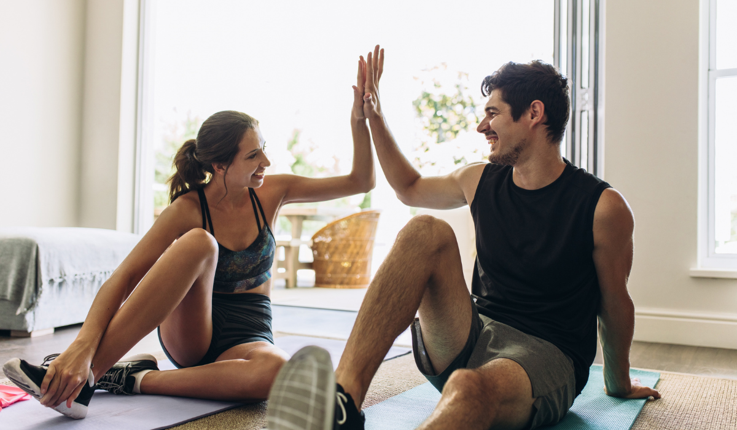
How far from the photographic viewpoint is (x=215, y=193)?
1.67 m

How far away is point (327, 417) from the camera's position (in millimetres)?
786

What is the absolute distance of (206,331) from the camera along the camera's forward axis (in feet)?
4.94

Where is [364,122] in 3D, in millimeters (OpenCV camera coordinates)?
(-13, -296, 1746)

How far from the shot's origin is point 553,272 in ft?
4.15

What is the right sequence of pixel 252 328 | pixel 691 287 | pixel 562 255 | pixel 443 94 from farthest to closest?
pixel 443 94, pixel 691 287, pixel 252 328, pixel 562 255

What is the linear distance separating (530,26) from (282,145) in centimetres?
321

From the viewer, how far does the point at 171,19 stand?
6.05 m

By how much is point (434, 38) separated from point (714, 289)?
3.56 m

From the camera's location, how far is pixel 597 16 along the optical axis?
2846 mm

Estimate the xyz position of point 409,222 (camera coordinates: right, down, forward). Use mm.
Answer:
(90, 15, 1188)

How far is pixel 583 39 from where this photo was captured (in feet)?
9.33

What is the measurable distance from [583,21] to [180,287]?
8.18ft

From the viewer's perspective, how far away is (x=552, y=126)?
1420 millimetres

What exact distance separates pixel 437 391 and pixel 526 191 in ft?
2.39

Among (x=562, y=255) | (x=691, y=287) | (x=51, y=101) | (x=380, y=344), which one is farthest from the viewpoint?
(x=51, y=101)

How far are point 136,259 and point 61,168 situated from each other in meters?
3.58

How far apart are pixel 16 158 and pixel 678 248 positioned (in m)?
4.43

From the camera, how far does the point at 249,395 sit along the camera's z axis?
1483 mm

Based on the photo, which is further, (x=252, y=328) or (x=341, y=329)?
(x=341, y=329)

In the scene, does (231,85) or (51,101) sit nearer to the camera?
(51,101)

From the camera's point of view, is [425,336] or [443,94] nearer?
[425,336]

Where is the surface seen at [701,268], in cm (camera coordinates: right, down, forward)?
(161, 26, 263)
